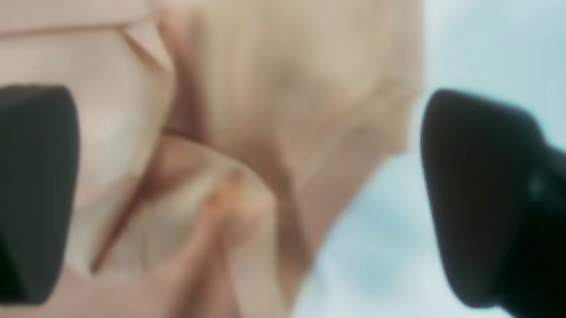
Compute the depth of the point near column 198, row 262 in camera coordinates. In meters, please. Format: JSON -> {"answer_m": 0.222}
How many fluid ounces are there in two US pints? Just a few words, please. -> 32 fluid ounces
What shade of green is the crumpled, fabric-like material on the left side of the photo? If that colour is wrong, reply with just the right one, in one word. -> Peach
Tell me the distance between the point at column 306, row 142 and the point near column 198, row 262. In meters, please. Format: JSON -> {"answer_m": 0.070}
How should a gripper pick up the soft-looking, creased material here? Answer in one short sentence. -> Pinch a raised fold gently and lift slowly so it doesn't snag or slip.
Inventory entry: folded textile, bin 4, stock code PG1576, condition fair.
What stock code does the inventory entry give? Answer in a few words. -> Stock code PG1576
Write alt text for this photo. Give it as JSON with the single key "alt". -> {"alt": "Blurry close-up of crumpled, fabric-like material beside a pale surface, with dark gripper fingers at both sides"}
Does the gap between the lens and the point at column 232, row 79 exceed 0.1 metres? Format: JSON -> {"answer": true}
